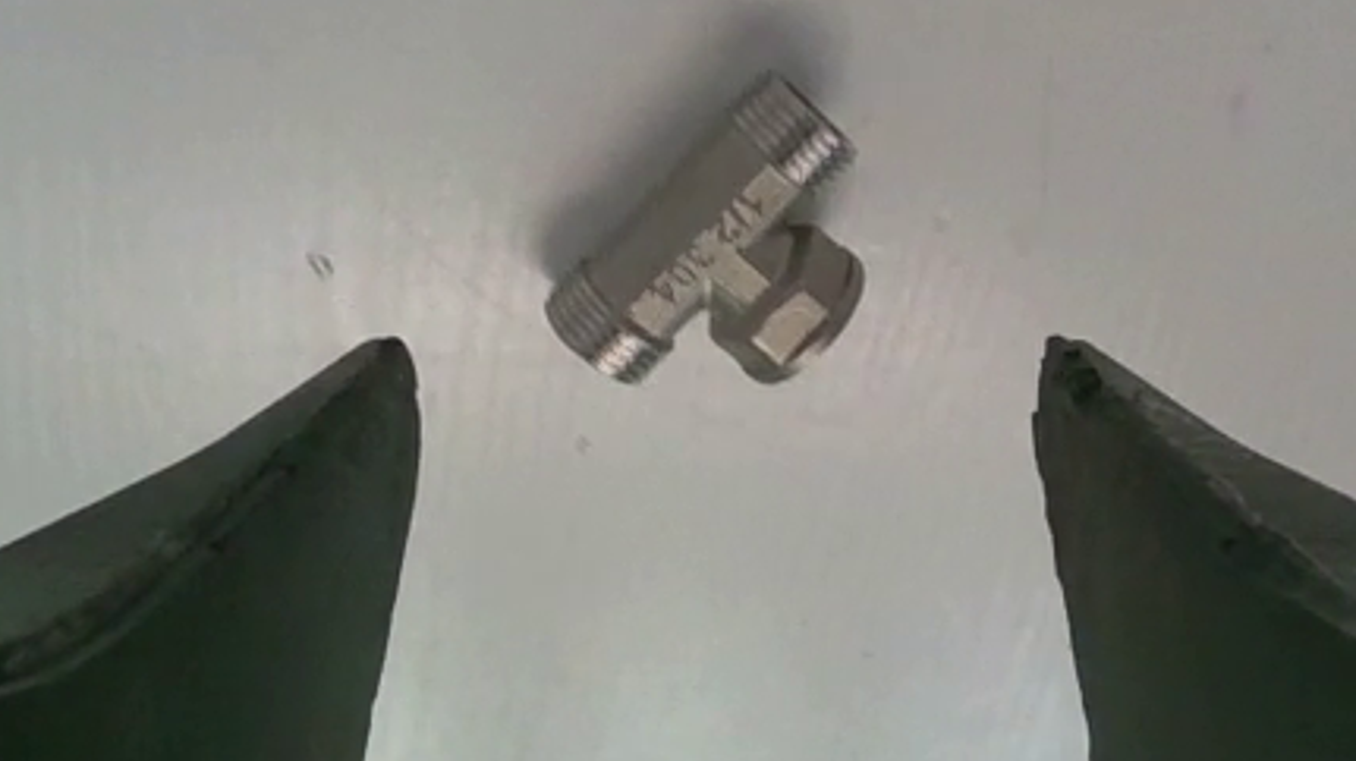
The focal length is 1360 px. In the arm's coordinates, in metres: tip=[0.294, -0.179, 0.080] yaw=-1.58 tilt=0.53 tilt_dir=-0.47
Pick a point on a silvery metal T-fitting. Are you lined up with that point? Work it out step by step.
Silvery metal T-fitting: pixel (709, 253)
Where the gripper would land: (615, 150)
Gap right in the picture ≈ 0.011 m
Gap up in the picture ≈ -0.011 m
Picture right, in the arm's axes = (cos(yaw), sin(yaw)) = (cos(-1.58), sin(-1.58)) = (-0.009, -1.000)
Picture up, in the arm's axes = (-sin(yaw), cos(yaw)) = (1.000, -0.009)
Move = gap right × picture right + gap up × picture up = 0.011 × (-0.009, -1.000) + (-0.011) × (1.000, -0.009) = (-0.011, -0.011) m
Target = tip + move = (0.294, -0.179) + (-0.011, -0.011) = (0.283, -0.190) m
Length of the move = √((-0.011)² + (-0.011)²) = 0.016 m
Lined up (within 0.02 m)? 0.016 < 0.02, so yes
